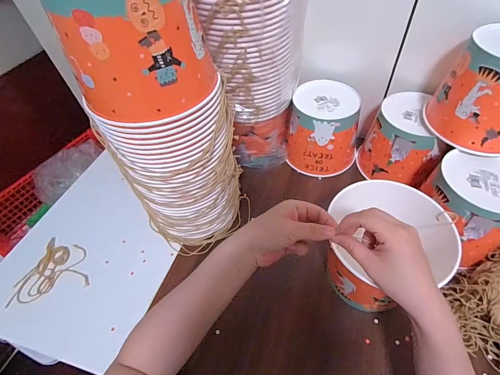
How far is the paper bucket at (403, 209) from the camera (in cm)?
42.2
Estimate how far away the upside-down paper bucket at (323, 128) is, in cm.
59.9
